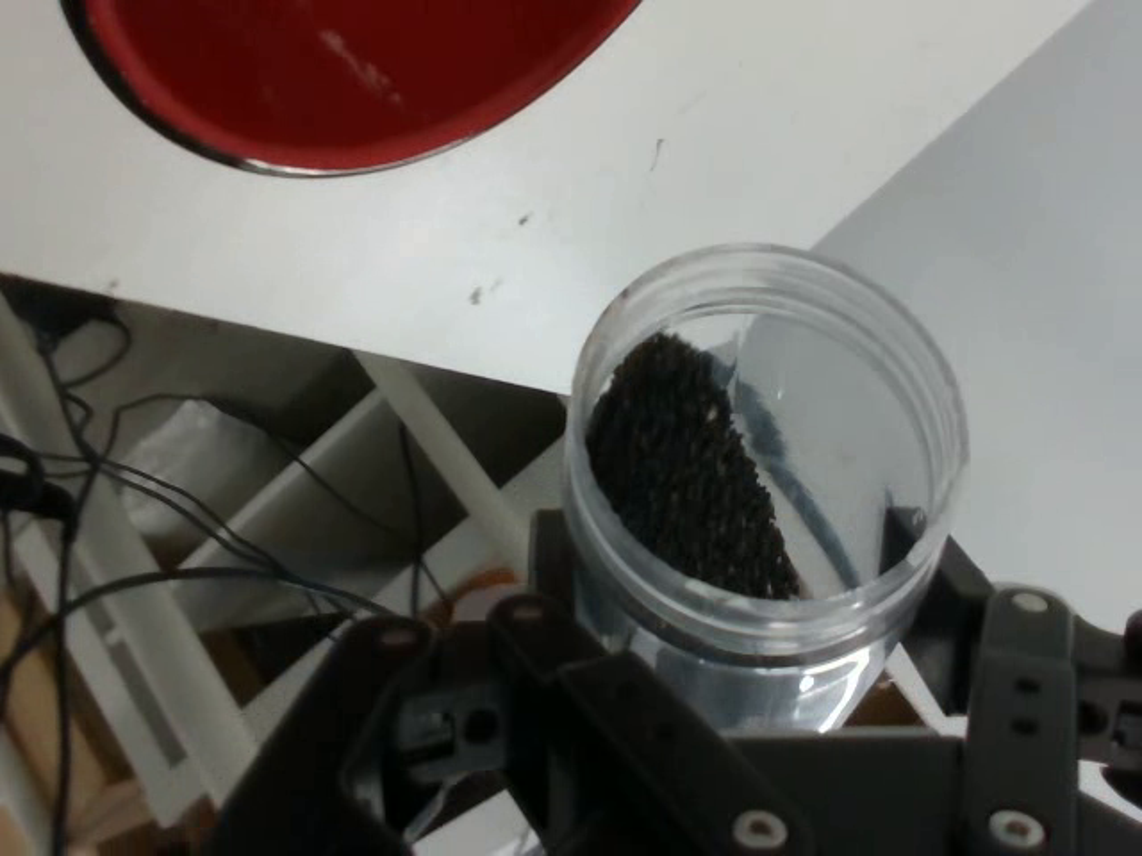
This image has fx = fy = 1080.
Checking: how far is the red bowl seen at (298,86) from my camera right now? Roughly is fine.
0.25 metres.
